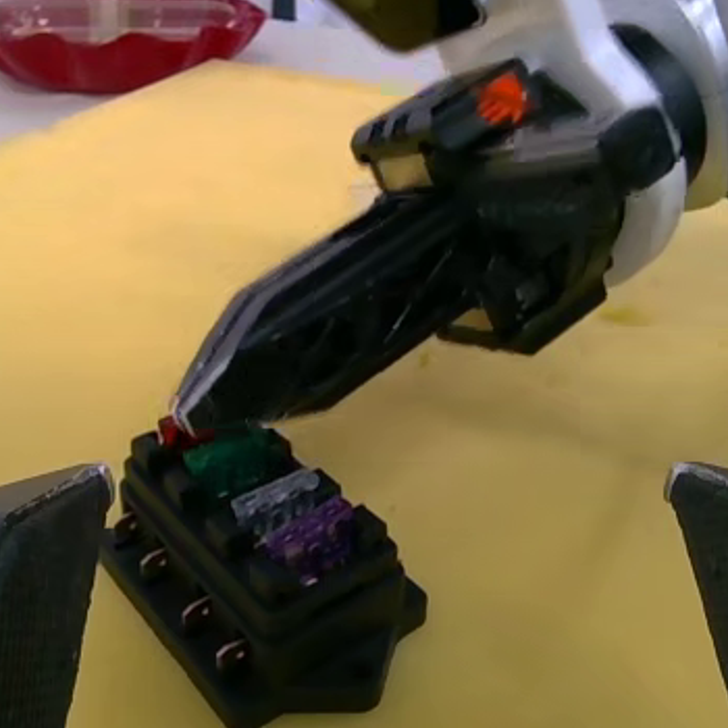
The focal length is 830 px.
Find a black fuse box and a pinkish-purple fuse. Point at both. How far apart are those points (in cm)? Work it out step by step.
Black fuse box: at (275, 641), depth ≈ 15.8 cm
Pinkish-purple fuse: at (310, 543), depth ≈ 16.0 cm
Gap across the image ≈ 2.0 cm
Depth gap = 16.0 − 15.8 = 0.2 cm
Straight-line distance = √(gap across the image² + depth gap²) = √(2.0² + 0.2²) = 2.0 cm
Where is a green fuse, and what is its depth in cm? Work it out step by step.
Pixel: (234, 464)
Edge pixels: (197, 478), (277, 448)
Span in pixels = √((277 − 197)² + (478 − 448)²) = 85 px
Actual span ≈ 1.9 cm
Distance = focal length × actual span / span in pixels = 830 × 1.9 / 85 = 18.6 cm
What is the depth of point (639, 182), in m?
0.15
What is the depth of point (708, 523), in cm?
9.4
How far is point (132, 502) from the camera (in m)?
0.19
